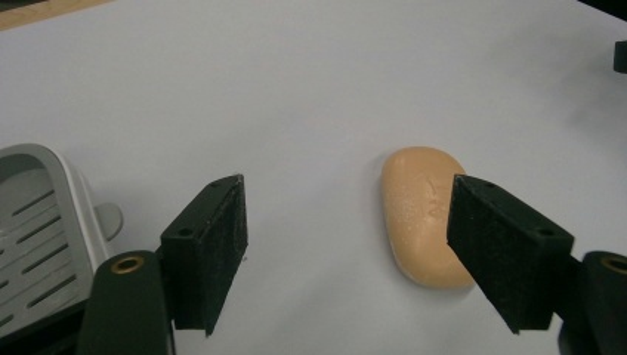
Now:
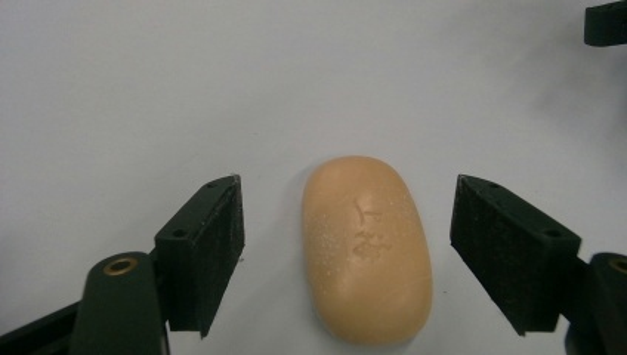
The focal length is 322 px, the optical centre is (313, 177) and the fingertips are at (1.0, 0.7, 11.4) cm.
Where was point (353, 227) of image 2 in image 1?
[427, 196]
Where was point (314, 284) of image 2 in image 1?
[396, 237]
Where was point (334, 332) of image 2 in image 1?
[413, 274]
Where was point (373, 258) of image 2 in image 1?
[443, 219]
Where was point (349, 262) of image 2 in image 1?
[426, 221]
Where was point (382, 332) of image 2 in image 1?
[451, 275]
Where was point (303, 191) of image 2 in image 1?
[382, 170]
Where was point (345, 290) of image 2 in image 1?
[423, 241]
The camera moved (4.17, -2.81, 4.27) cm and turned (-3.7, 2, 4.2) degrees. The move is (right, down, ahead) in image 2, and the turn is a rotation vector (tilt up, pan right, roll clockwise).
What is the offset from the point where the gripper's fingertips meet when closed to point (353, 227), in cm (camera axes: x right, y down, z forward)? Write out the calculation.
In image 1: (427, 196)
Lens distortion: small
Corrected for the turn = (427, 196) rotated by (3.7, -2, -4.2) degrees = (415, 167)
Parallax in x = 415 - 353 = 62 px
Pixels from centre = 415 - 313 = 102 px
Depth = (focal length × move right - pixels from centre × move ahead) / parallax = (322 × 4.17 - 102 × 4.27) / 62 = (1342.74 - 435.54) / 62 = 907.2 / 62 = 14.6 cm
Right of the camera = (x - centre x) × depth / focal length = (353 - 313) × 14.6 / 322 = 1.8 cm
Down from the camera = (y - centre y) × depth / focal length = (227 - 177) × 14.6 / 322 = 2.3 cm
Offset = (right, down, depth) - fingertips = (1.8, 2.3, 14.6) - (1.0, 0.7, 11.4) = (0.8, 1.6, 3.2) cm
Is that point where the fingertips would close? no
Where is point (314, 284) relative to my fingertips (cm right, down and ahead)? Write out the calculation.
In image 1: (396, 237)
Lens distortion: small
Corrected for the turn = (396, 237) rotated by (3.7, -2, -4.2) degrees = (387, 210)
Parallax in y = 210 - 284 = -74 px
Pixels from centre = 210 - 177 = 33 px
Depth = (focal length × move down - pixels from centre × move ahead) / parallax = (322 × (-2.81) - 33 × 4.27) / (-74) = (-904.82 - 140.91) / (-74) = -1045.73 / (-74) = 14.1 cm
Right of the camera = (x - centre x) × depth / focal length = (314 - 313) × 14.1 / 322 = 0.0 cm
Down from the camera = (y - centre y) × depth / focal length = (284 - 177) × 14.1 / 322 = 4.7 cm
Offset = (right, down, depth) - fingertips = (0.0, 4.7, 14.1) - (1.0, 0.7, 11.4) = (-1.0, 4.0, 2.7) cm
Is that point where the fingertips would close? no
